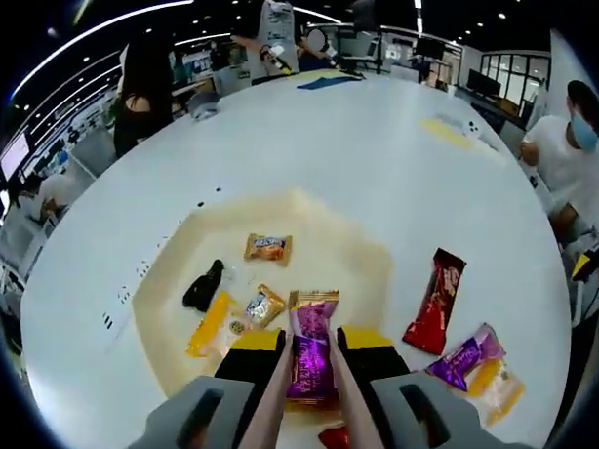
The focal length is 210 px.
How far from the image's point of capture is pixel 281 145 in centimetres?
34.2

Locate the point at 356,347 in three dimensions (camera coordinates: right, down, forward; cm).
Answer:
(2.4, 5.3, 7.5)

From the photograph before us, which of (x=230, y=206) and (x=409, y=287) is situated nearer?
(x=409, y=287)

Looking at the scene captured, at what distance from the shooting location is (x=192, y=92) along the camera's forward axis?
246.2 centimetres

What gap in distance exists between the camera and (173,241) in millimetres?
172

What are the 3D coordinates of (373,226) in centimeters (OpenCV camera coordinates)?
(7.7, 0.2, 20.6)

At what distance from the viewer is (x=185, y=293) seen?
0.500 ft

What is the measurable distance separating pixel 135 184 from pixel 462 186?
60.5 centimetres

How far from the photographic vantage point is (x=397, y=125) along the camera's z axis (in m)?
0.402

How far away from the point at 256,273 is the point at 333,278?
66 mm

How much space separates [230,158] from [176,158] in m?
0.152

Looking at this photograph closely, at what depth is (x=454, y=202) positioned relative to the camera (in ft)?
0.738

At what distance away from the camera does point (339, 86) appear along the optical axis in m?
0.731

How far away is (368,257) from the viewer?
158 millimetres

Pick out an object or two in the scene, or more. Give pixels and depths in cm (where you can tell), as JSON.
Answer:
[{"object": "shallow cream plastic tray", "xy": [174, 285], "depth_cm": 16.1}, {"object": "purple-and-pink packet", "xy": [464, 356]}, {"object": "pale orange packet", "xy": [496, 387]}, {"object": "silver-and-gold wrapped candy", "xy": [264, 306], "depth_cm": 14.7}, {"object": "dark red bar wrapper", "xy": [434, 301], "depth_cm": 13.3}, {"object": "shiny purple wrapped sweet", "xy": [310, 349], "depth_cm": 9.4}]

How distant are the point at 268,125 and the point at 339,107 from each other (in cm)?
21.4

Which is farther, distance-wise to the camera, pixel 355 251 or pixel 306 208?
pixel 306 208

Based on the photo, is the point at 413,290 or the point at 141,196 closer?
the point at 413,290
